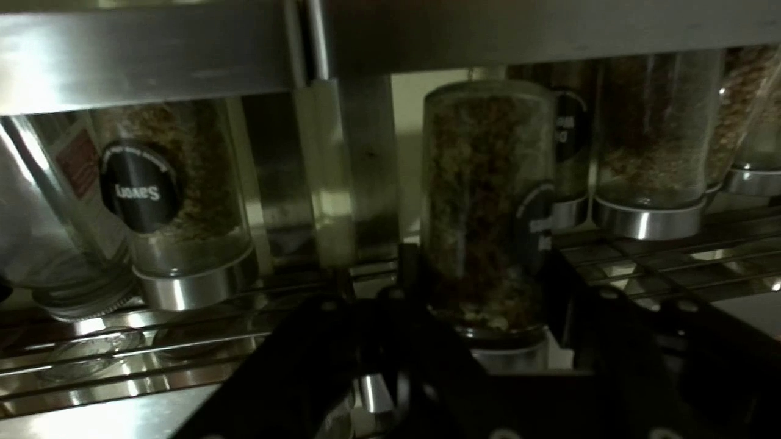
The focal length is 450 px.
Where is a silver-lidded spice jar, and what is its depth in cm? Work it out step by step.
Location: (489, 159)
Edges: (485, 339), (490, 81)
Size in the image = √((490 − 485)² + (339 − 81)²) = 258 px
Physical size ≈ 8.2 cm
Distance = focal length × physical size / size in the image = 450 × 8.2 / 258 = 14.3 cm
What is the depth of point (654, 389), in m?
0.080
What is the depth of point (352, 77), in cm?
13.7
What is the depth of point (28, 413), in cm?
15.8
